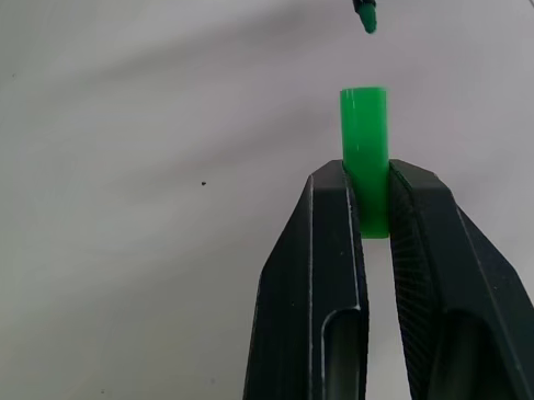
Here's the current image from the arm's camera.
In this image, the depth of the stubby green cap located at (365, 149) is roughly 9 centimetres.
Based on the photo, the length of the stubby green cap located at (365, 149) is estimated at 3 centimetres.
